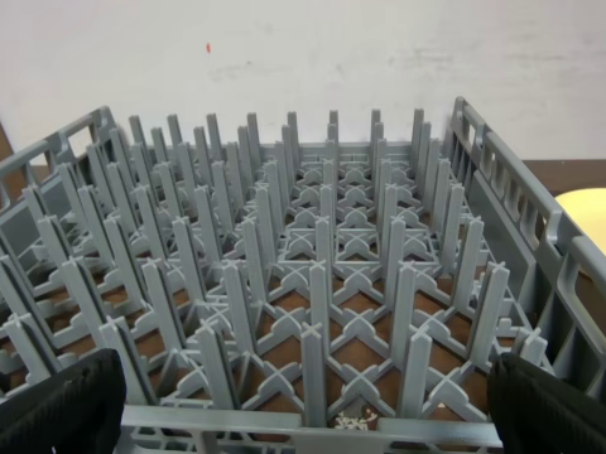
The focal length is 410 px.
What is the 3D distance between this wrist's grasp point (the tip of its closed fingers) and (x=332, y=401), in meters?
0.180

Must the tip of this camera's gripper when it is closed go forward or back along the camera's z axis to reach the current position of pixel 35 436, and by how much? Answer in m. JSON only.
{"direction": "back", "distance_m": 0.029}

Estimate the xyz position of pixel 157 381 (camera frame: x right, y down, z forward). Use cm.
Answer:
(-9.9, 10.5, 27.9)

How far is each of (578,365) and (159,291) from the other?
25.8 cm

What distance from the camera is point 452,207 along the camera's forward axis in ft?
1.119

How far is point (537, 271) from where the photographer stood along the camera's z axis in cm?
28.9

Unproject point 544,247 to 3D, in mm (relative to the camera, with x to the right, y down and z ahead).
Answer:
(166, 14, 278)

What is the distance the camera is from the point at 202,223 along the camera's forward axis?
37.2 centimetres

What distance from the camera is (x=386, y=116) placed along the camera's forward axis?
567mm

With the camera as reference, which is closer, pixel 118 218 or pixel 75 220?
pixel 118 218

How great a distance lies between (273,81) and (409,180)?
0.748 feet

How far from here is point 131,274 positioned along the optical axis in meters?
0.328

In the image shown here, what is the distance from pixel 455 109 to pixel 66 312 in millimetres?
486

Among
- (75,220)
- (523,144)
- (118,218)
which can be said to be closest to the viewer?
(118,218)

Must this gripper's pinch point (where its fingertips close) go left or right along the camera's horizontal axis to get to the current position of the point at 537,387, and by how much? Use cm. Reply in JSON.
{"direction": "right", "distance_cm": 4.4}

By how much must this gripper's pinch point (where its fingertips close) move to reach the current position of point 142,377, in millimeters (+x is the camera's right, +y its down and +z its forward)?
(-96, 56, 149)

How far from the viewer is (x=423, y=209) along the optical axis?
17.45 inches

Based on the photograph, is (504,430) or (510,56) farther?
(510,56)

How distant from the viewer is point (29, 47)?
22.17 inches

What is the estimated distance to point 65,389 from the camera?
0.074 m

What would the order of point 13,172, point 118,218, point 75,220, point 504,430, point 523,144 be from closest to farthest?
point 504,430, point 118,218, point 13,172, point 75,220, point 523,144

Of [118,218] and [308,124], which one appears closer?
[118,218]

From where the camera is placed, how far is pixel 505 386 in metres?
0.088

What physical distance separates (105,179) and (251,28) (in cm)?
27.3

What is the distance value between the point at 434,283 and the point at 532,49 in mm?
365

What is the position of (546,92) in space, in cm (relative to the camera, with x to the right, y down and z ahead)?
(32.0, -17.7, 53.2)

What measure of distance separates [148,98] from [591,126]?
61.5cm
